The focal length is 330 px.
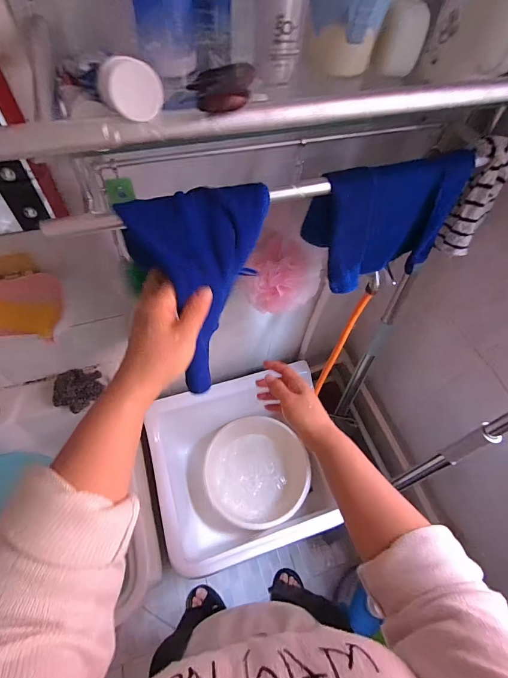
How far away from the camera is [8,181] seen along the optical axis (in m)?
0.39

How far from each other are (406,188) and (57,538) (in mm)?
499

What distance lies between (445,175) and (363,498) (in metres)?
0.40

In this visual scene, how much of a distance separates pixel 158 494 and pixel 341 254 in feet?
2.43

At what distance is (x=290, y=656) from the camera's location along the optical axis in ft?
0.84

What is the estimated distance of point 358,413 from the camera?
1.10 meters

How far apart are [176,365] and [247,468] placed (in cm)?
89.0

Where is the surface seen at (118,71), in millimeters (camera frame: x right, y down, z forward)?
(-80, -159, 199)

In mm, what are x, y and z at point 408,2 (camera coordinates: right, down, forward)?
(148, -322, 320)

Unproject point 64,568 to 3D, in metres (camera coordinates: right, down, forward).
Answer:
(-0.136, 0.165, 0.240)

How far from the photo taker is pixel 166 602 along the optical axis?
1092 millimetres

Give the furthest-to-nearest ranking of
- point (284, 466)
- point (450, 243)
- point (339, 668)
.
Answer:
1. point (284, 466)
2. point (450, 243)
3. point (339, 668)

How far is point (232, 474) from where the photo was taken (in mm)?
1072

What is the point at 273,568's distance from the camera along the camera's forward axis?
1185mm

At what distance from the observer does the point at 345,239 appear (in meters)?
0.45

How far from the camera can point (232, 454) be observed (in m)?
1.10

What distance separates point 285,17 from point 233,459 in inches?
41.46

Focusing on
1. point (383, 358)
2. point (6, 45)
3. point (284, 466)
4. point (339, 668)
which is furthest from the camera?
point (284, 466)

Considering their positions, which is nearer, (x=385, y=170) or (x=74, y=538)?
(x=74, y=538)

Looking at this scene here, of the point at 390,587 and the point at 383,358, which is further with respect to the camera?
the point at 383,358

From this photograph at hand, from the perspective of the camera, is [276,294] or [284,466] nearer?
[276,294]

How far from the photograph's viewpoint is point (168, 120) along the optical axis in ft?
0.75

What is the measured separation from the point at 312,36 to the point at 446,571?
21.05 inches
